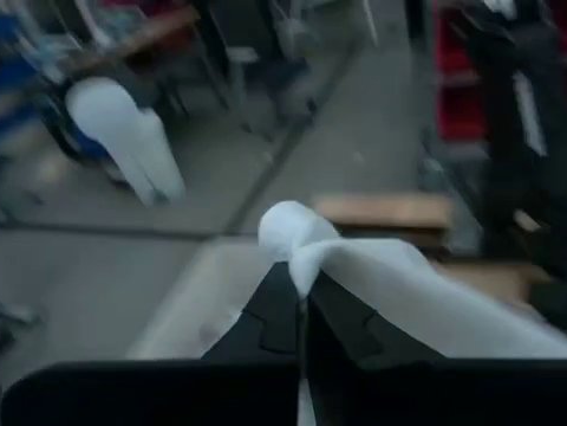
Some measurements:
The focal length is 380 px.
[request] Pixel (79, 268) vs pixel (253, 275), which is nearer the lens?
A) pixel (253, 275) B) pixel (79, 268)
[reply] A)
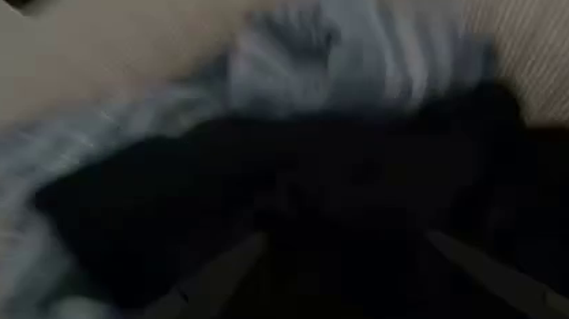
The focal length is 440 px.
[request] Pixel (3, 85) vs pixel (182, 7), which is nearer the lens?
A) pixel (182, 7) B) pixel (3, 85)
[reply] B)
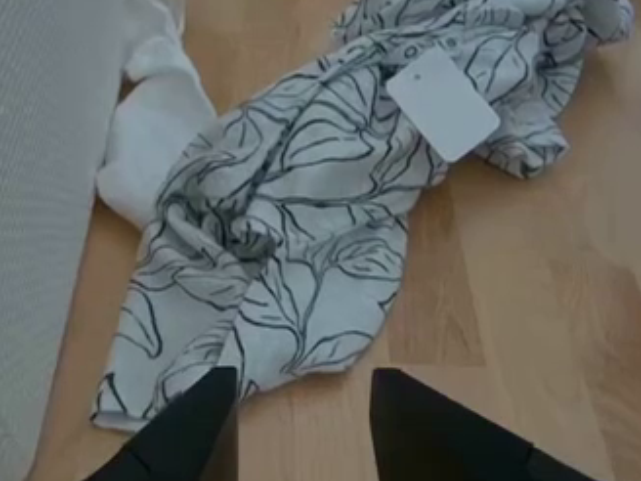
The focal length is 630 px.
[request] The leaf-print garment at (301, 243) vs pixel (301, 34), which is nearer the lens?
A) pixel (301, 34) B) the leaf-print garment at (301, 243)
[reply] B)
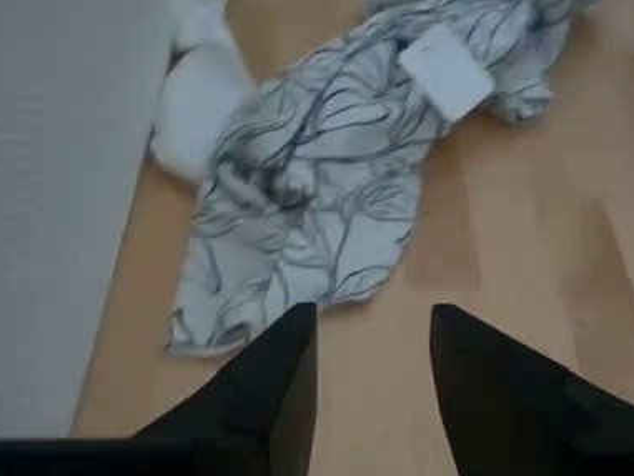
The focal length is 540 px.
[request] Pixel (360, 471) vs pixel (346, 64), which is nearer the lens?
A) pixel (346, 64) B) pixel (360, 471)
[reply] B)
